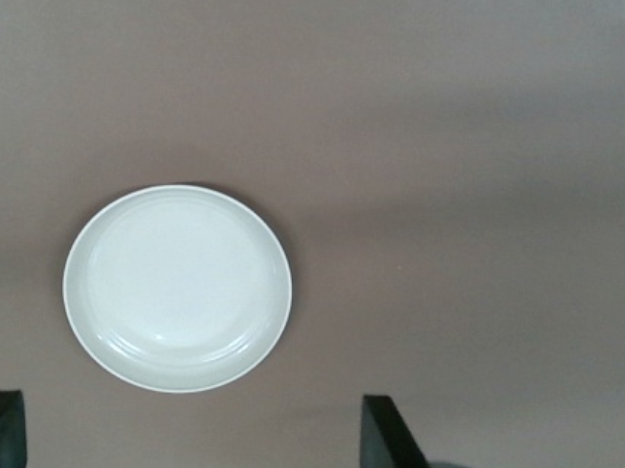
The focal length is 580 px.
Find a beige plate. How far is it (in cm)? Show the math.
Location: (178, 289)
Edge pixels: (62, 289), (292, 289)
Size in pixels = 292 - 62 = 230 px
Real size ~ 19.9 cm
Depth = focal length * real size / size in pixels = 580 * 19.9 / 230 = 50.2 cm
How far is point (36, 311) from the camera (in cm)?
52.5
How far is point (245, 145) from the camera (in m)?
0.484
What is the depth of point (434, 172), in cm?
49.4
